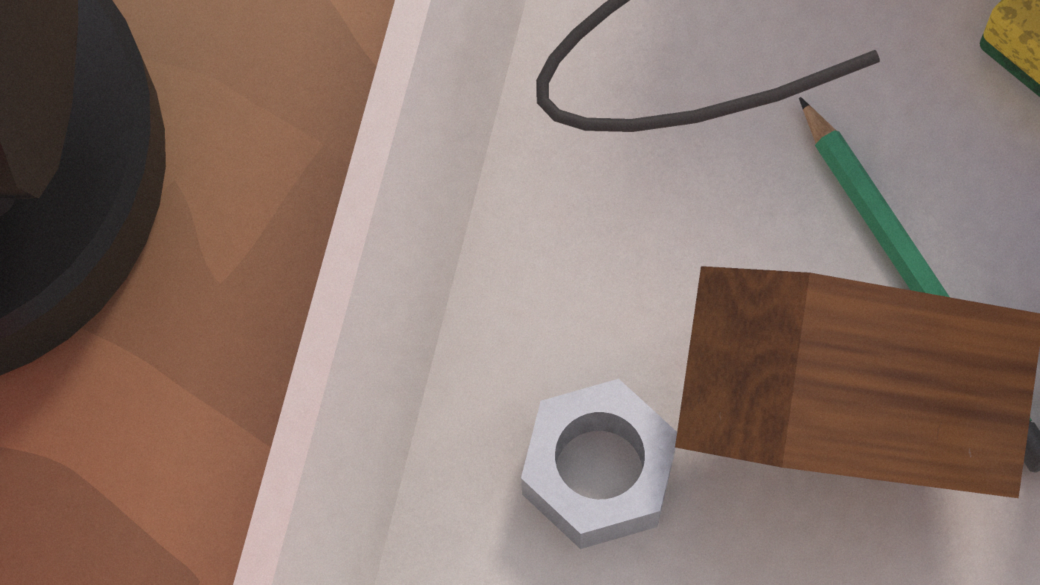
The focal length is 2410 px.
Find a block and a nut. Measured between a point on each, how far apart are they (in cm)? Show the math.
Block: pixel (859, 380), depth ≈ 60.0 cm
Nut: pixel (596, 416), depth ≈ 66.0 cm
Gap in the image plane ≈ 6.5 cm
Depth gap = 66.0 - 60.0 = 6.0 cm
Straight-line distance = √(gap in the image plane² + depth gap²) = √(6.5² + 6.0²) = 8.8 cm
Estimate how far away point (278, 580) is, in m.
0.503
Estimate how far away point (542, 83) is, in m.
0.596
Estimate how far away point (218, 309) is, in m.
0.692
